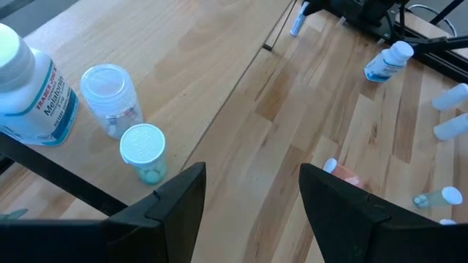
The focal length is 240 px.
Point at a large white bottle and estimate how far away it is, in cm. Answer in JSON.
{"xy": [38, 98], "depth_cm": 14.9}
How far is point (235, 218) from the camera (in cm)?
33.5
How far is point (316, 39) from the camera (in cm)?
53.5
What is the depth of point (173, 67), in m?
0.243
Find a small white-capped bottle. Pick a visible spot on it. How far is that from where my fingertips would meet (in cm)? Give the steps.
Where the fingertips would meet: at (257, 175), depth ≈ 11.0 cm
Small white-capped bottle: at (387, 63), depth ≈ 46.5 cm
Forward = object depth − fingertip depth = 46.5 − 11.0 = 35.5 cm
Right of the fingertips ≈ 29.2 cm
Down from the fingertips ≈ -15.9 cm
Straight-line distance = √(forward² + right² + down²) = √(35.5² + 29.2² + (-15.9)²) = 48.6 cm
